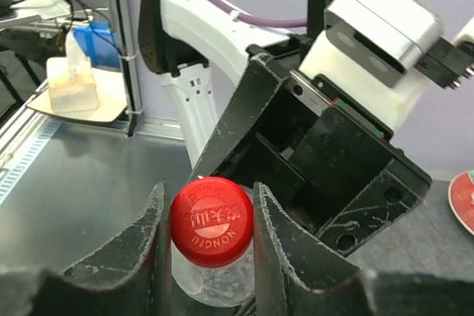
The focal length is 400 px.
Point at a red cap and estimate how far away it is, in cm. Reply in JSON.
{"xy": [211, 211], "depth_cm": 13.9}
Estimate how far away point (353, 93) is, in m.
0.20
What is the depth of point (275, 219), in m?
0.11
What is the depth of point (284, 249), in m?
0.09
